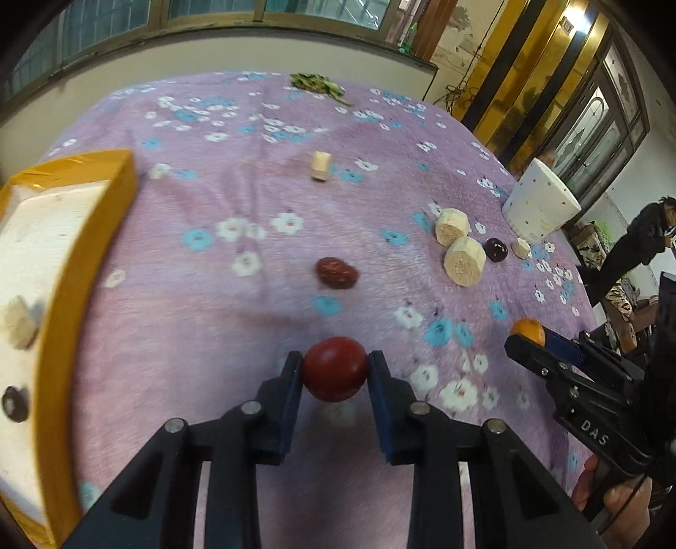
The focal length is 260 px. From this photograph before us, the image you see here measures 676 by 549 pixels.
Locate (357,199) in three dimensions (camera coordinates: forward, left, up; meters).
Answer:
(0.230, -0.022, 0.085)

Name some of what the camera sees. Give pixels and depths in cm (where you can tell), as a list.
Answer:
- orange (528, 332): 14.4 cm
- dark fruit (15, 403)
- yellow-rimmed tray (64, 295)
- purple flowered cloth (237, 322): 14.8 cm
- pale chunk (19, 328)
- red tomato (334, 368): 10.3 cm

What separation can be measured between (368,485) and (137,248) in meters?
0.223

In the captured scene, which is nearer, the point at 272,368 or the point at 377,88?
the point at 272,368

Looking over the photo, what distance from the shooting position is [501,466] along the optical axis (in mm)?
45

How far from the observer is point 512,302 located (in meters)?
0.223

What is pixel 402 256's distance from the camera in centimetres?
20.6

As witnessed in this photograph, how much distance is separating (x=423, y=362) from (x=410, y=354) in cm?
1.2

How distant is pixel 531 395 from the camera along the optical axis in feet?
0.560

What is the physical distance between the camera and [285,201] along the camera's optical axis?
206 millimetres

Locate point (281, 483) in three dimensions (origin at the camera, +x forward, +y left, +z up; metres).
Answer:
(0.108, 0.028, -0.102)

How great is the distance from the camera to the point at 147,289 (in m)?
0.141

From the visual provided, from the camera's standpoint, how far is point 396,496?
0.115 meters

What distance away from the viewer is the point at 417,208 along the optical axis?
0.818 feet

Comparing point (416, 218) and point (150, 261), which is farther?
point (416, 218)

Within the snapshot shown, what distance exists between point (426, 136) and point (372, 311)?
390mm

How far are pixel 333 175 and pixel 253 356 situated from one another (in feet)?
0.624

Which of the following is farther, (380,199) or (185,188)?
(380,199)
